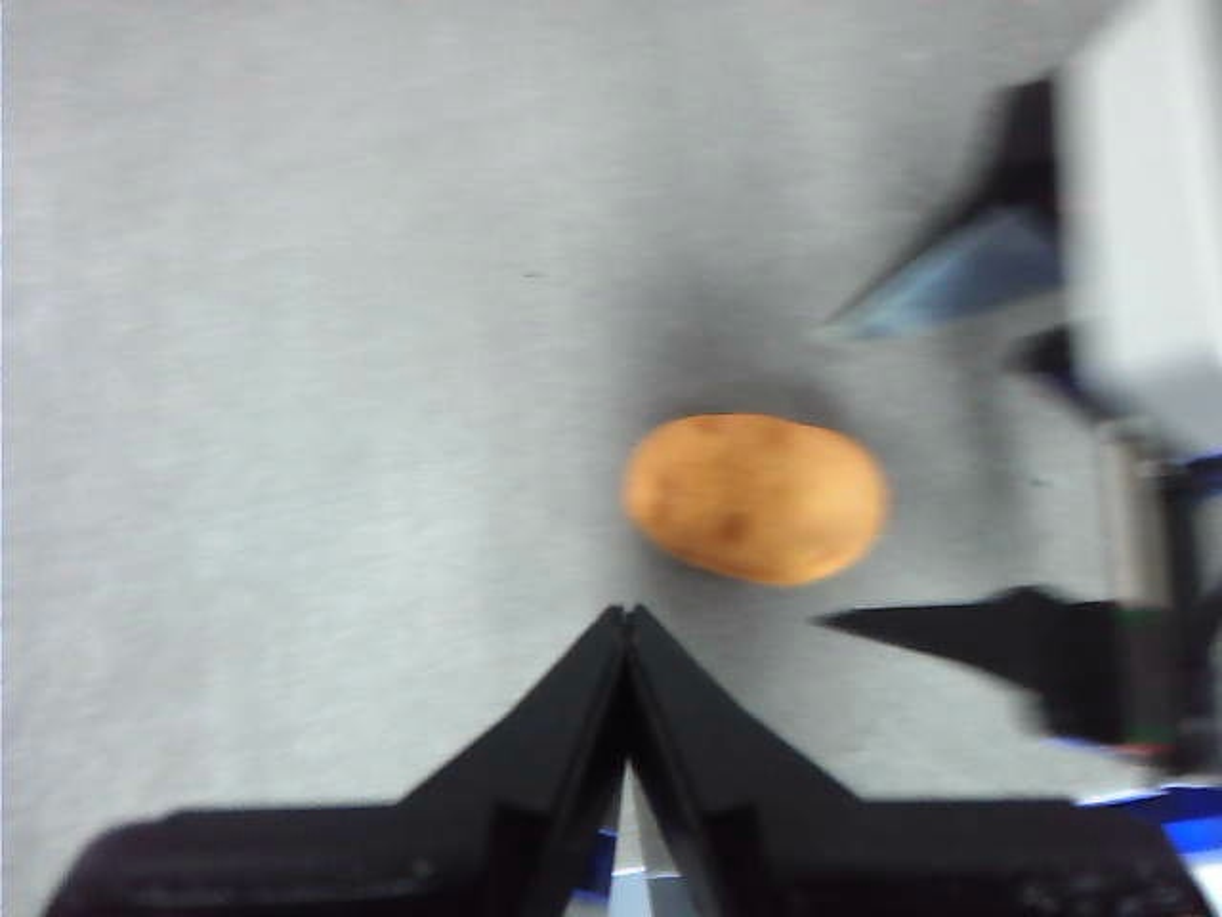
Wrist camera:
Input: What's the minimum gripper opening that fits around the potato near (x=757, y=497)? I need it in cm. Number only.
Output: 5.9
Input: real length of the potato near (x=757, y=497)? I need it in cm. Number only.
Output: 9.7
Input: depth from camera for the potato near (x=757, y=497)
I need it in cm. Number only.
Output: 30.1
